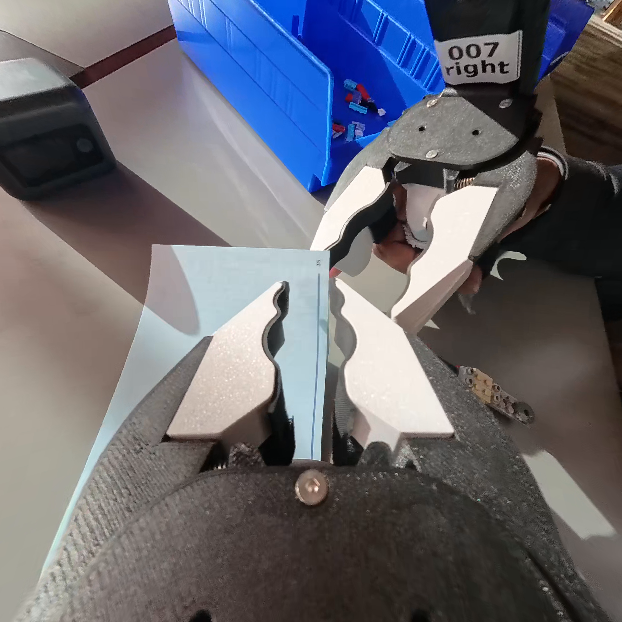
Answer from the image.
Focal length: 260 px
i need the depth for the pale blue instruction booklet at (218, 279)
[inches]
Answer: roughly 7.6 in
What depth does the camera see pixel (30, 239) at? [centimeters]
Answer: roughly 18.2 cm
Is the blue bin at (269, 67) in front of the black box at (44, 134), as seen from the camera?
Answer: no
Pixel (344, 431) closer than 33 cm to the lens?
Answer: yes
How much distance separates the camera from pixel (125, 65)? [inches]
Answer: roughly 11.2 in
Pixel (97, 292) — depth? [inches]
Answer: roughly 7.0 in
